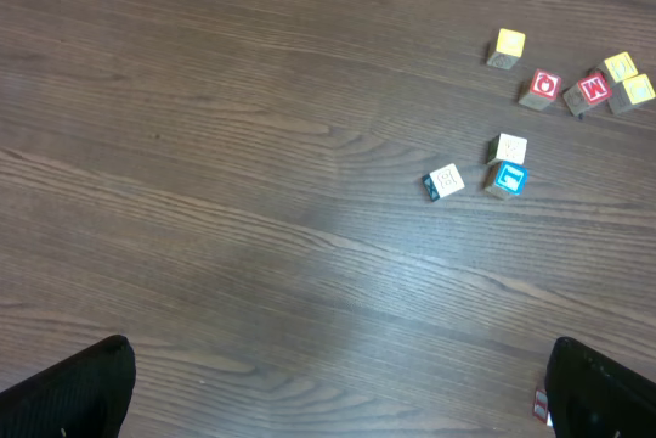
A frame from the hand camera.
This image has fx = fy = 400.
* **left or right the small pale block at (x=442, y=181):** Right.
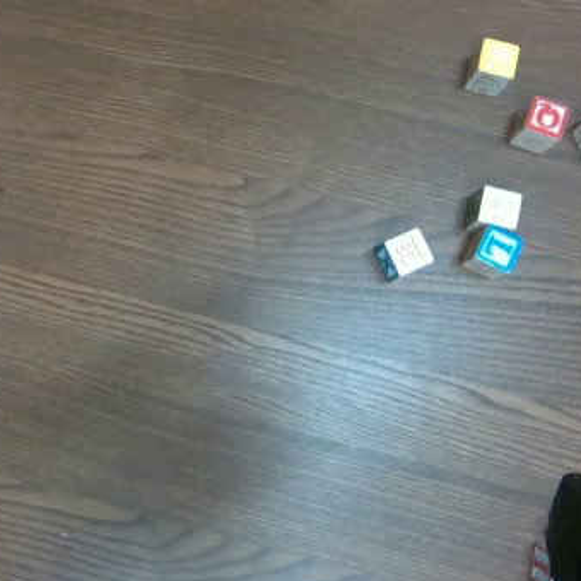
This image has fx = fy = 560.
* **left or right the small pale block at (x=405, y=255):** Right.
